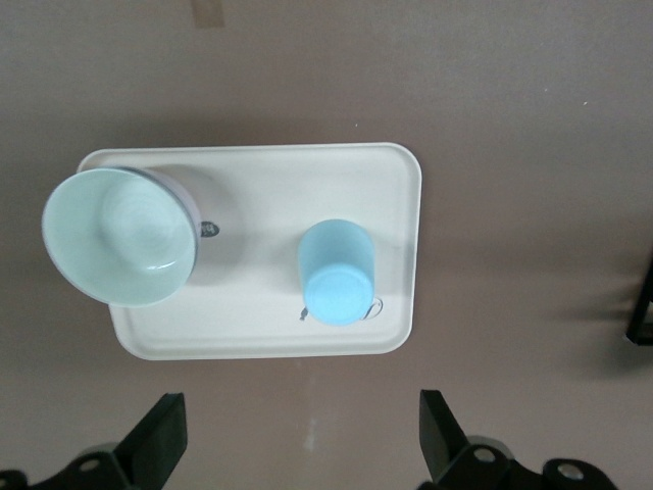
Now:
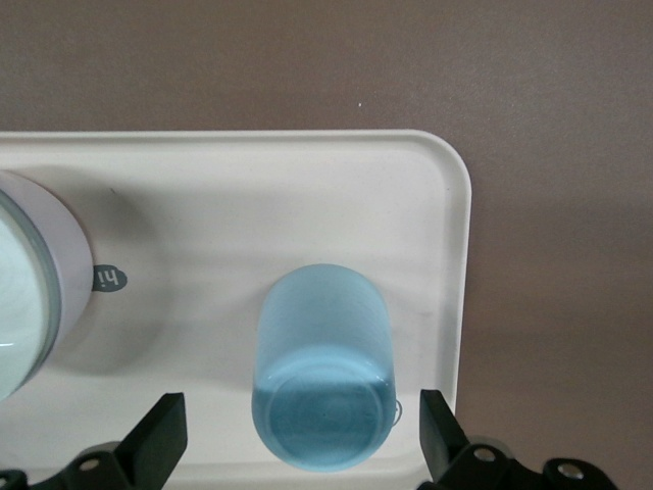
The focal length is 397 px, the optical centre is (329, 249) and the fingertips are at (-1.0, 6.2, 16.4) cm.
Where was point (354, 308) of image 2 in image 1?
[353, 244]
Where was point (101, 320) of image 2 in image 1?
[205, 253]
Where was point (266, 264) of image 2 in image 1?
[301, 220]
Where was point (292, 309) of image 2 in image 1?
[319, 246]
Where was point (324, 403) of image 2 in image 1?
[338, 292]
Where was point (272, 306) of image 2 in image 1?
[307, 244]
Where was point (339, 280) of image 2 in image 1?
[344, 228]
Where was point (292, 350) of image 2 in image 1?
[321, 266]
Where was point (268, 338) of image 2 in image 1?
[308, 260]
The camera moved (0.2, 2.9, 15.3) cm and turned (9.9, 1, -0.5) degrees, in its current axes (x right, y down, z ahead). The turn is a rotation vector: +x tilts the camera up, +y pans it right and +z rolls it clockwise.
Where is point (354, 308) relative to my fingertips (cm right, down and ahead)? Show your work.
In image 1: (353, 244)
Lens distortion: small
With the camera's turn undone = (353, 244) rotated by (-9.9, -1, 0.5) degrees = (346, 313)
Parallax in x = 346 - 354 = -8 px, too small to triangulate
Depth by eye: about 18.3 cm
Right of the camera = (x - centre x) * depth / focal length = (354 - 329) * 18.3 / 397 = 1.2 cm
Down from the camera = (y - centre y) * depth / focal length = (308 - 249) * 18.3 / 397 = 2.7 cm
From the fingertips = (right, down, depth) - fingertips = (1.2, 2.7, 18.3) - (-1.0, 6.2, 16.4) = (2.2, -3.5, 1.9) cm
Would the fingertips close on that exact spot? no
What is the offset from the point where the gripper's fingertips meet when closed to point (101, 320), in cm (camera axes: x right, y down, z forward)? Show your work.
In image 1: (205, 253)
Lens distortion: small
With the camera's turn undone = (205, 253) rotated by (-9.9, -1, 0.5) degrees = (195, 321)
Parallax in x = 195 - 101 = 94 px
Pixels from centre = 195 - 329 = -134 px
Depth = (focal length * move right - pixels from centre * move ahead) / parallax = (397 * 0.2 - (-134) * 15.3) / 94 = (79.4 - (-2050.2)) / 94 = 2129.6 / 94 = 22.7 cm
Right of the camera: about -13.2 cm
Down from the camera: about 4.1 cm
From the fingertips = (right, down, depth) - fingertips = (-13.2, 4.1, 22.7) - (-1.0, 6.2, 16.4) = (-12.2, -2.1, 6.3) cm
Would the fingertips close on that exact spot? no
